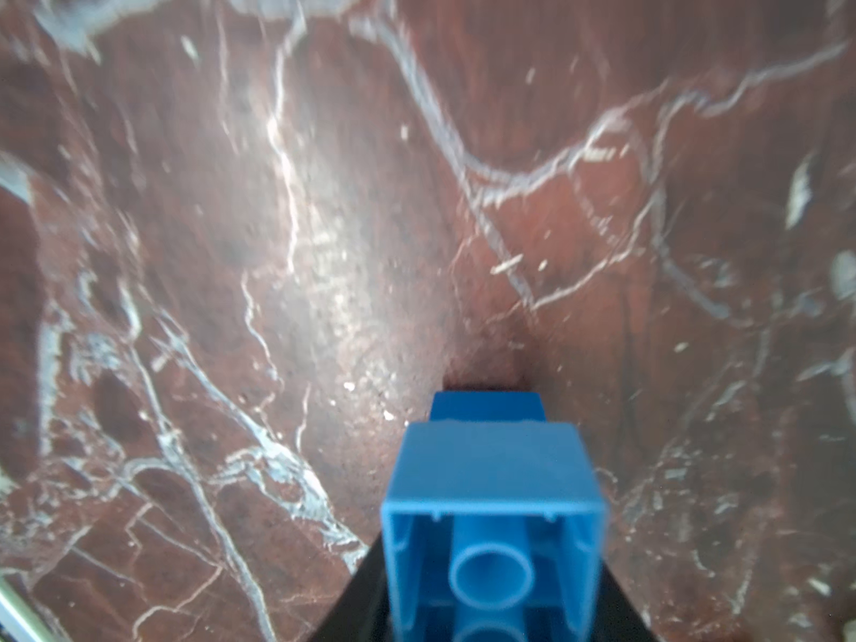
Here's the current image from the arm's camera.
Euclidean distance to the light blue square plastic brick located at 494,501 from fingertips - 2.0 in.
